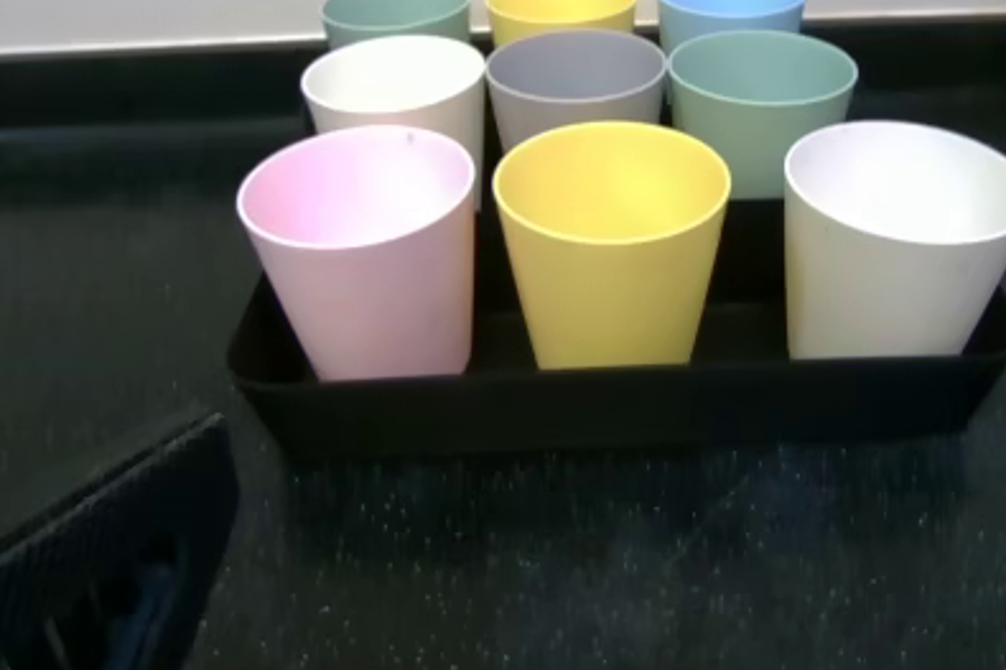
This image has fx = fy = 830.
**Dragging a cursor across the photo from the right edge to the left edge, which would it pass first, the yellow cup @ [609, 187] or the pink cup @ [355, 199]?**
the yellow cup

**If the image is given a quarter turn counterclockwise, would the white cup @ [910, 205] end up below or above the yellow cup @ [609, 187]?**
above

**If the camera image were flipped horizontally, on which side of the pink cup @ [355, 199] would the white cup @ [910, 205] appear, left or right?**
left

